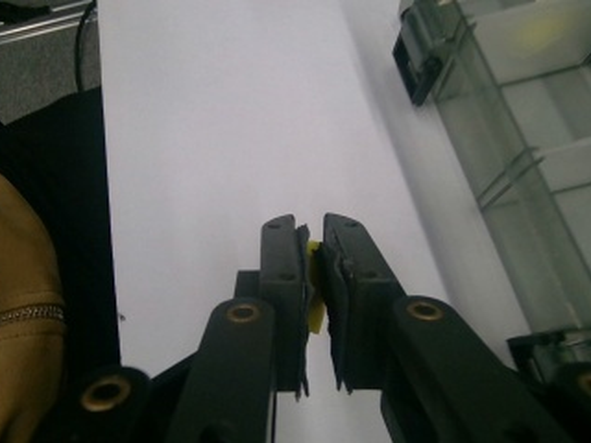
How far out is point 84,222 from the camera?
258 mm

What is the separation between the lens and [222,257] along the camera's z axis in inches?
5.90

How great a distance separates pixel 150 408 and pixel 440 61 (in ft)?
0.45

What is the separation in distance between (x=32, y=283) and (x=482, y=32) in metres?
0.23

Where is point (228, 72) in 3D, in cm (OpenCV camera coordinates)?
(-3.0, -6.6, 17.8)

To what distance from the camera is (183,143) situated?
0.17 meters

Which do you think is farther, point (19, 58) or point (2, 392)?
point (19, 58)

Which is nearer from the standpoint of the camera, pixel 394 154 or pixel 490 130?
pixel 490 130

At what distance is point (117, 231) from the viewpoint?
0.16 meters

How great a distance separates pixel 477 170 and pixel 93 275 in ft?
0.72

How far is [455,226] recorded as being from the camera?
149mm

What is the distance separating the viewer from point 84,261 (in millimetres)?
247

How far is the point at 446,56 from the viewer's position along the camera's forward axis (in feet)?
0.45

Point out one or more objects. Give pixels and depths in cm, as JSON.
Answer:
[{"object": "smoky compartment box", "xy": [584, 157], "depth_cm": 12.1}]

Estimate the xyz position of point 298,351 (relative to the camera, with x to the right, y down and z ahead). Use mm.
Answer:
(0, 25, 76)

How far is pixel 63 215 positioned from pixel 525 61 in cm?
26.6

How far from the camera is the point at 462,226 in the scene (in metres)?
0.15

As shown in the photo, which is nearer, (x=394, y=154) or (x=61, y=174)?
(x=394, y=154)
